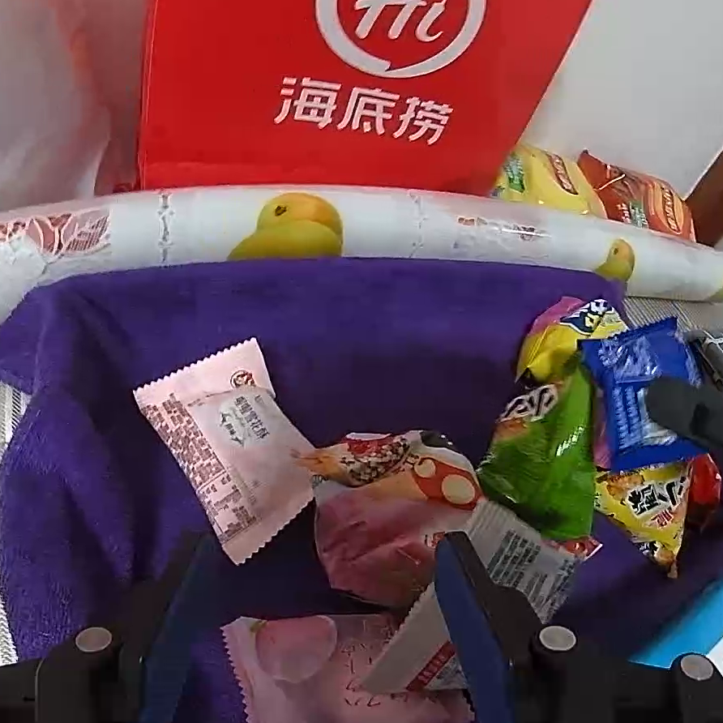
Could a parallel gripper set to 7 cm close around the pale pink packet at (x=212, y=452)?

yes

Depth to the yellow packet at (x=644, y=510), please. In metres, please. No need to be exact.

about 0.20 m

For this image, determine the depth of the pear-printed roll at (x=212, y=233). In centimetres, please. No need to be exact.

about 20 cm

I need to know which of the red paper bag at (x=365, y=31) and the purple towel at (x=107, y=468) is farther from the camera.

the red paper bag

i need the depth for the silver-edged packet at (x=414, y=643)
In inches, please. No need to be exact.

about 5 in

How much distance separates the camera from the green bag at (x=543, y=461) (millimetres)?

about 185 mm

